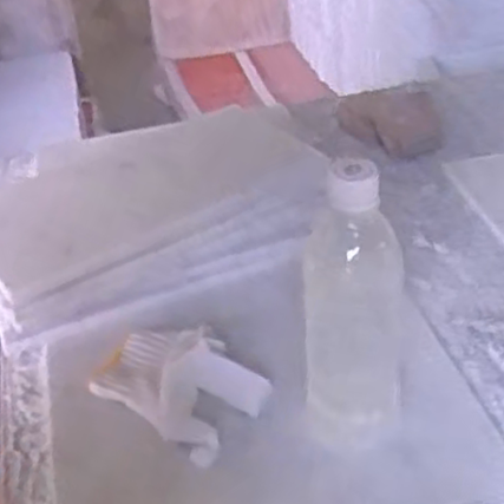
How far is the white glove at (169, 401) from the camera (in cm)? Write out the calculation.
Opposite edges: (109, 359), (217, 457)
Real size ≈ 10.7 cm
Size in the image = sqrt((217 - 109)^2 + (457 - 359)^2) = 146 px
Focal length ≈ 840 px
Distance from the camera = focal length * real size / size in the image = 840 * 10.7 / 146 = 61.6 cm
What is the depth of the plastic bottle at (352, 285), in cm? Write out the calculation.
Opposite edges: (352, 157), (352, 446)
Real size ≈ 18.7 cm
Size in the image = 446 - 157 = 289 px
Distance from the camera = focal length * real size / size in the image = 840 * 18.7 / 289 = 54.4 cm
